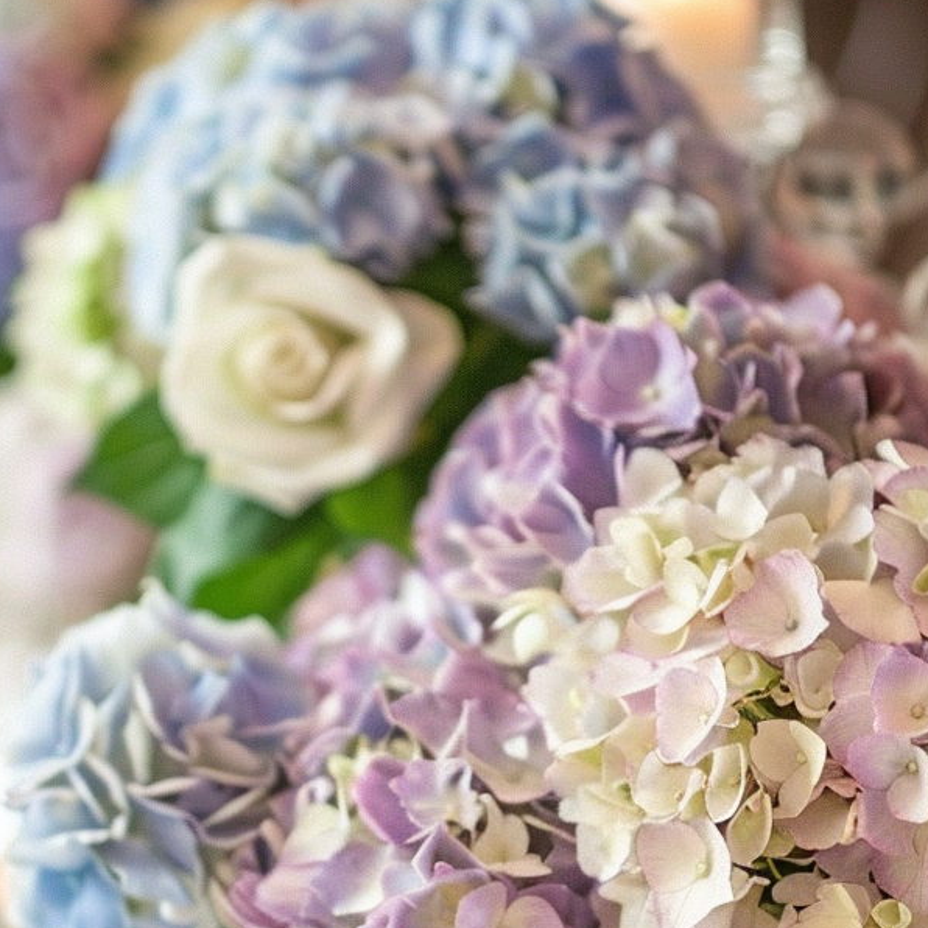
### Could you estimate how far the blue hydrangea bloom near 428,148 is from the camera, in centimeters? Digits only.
143.4

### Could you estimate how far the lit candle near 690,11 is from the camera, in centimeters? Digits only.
164.2

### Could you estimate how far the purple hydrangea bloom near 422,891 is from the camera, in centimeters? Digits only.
120.1

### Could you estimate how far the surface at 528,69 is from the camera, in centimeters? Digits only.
144.0

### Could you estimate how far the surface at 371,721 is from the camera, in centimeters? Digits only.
126.6

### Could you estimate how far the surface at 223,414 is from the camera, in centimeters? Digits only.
142.6

